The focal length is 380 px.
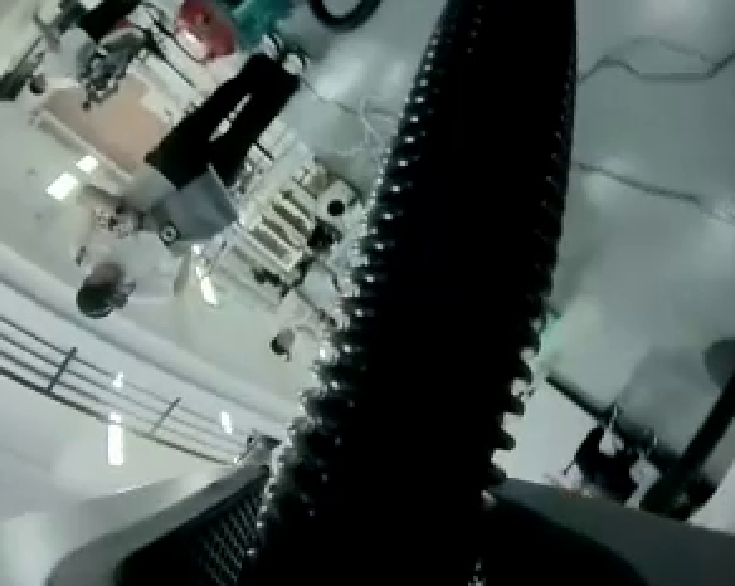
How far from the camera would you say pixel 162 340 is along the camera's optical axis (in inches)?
141.94

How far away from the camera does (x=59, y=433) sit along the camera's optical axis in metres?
3.668

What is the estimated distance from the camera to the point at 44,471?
369.8 cm

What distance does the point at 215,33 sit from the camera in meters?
1.006

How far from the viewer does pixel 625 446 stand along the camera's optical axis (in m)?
3.013

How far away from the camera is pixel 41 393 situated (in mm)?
3331

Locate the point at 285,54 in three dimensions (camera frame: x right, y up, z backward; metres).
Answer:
(-0.428, 1.284, -1.813)

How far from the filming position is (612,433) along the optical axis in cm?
315.1

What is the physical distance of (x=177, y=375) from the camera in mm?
3795

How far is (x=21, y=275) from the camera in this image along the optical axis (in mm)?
2639
